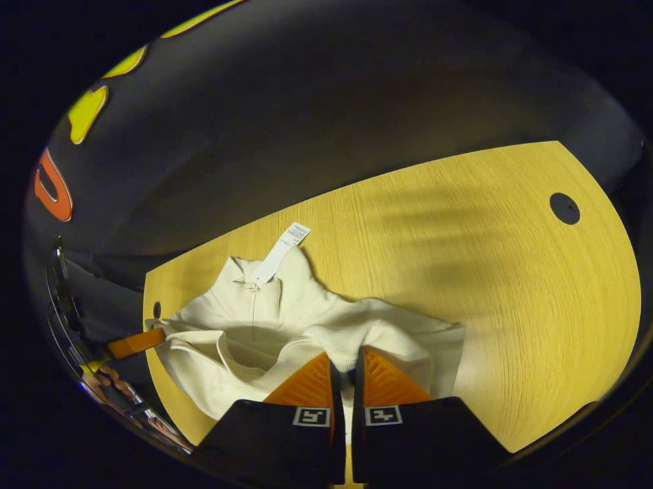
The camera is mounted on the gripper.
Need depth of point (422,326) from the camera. The camera is 18.9 cm from point (422,326).
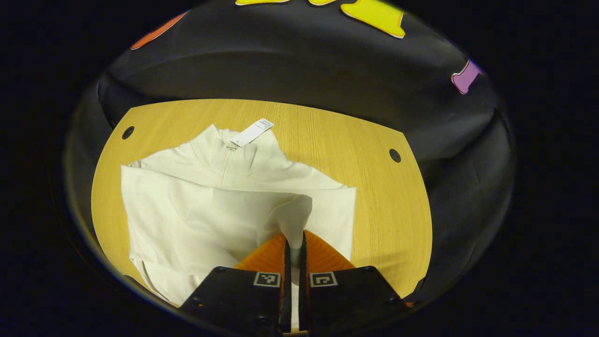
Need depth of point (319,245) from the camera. The camera is 11.2 cm from point (319,245).
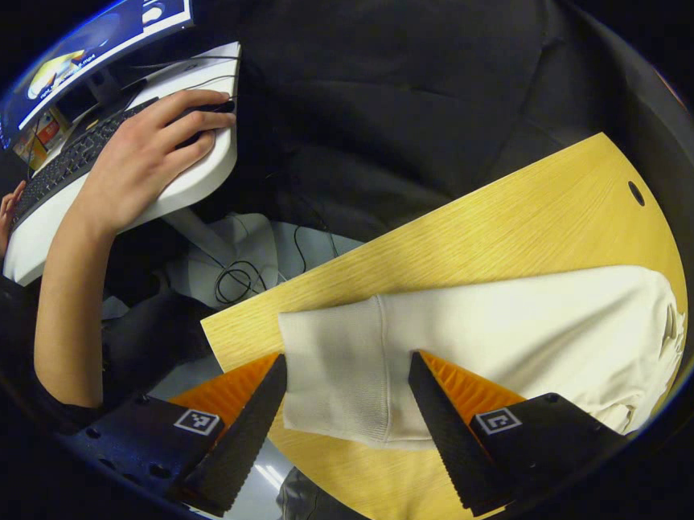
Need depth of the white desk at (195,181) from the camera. The camera is 17.2 cm from the white desk at (195,181).
